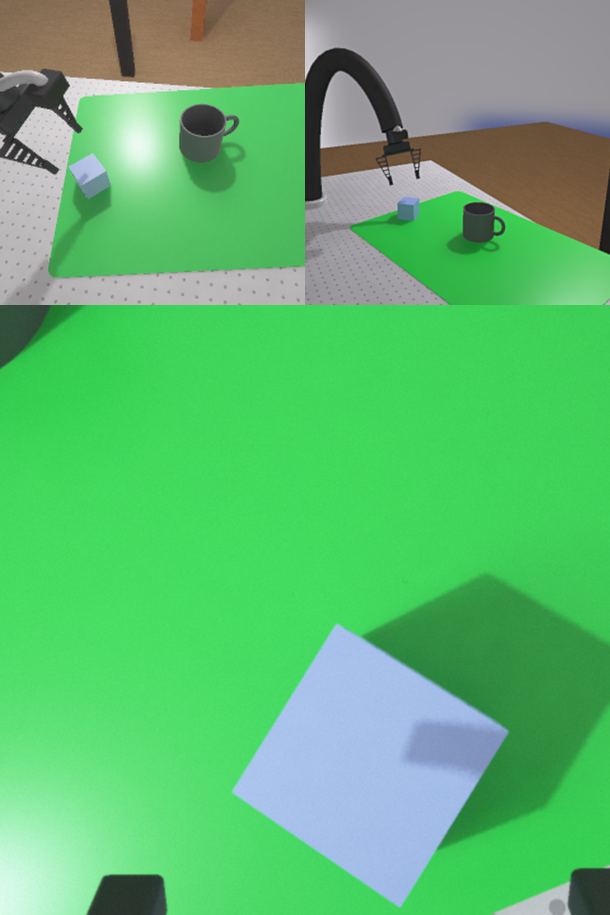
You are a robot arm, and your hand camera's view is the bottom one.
What is the fingertip distance to the block? Answer in mm. No need to be exact.
=> 56
